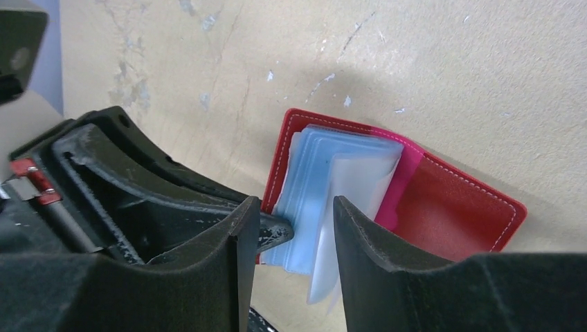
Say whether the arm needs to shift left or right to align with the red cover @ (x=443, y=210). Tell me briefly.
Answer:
The answer is right.
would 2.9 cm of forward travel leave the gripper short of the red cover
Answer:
No
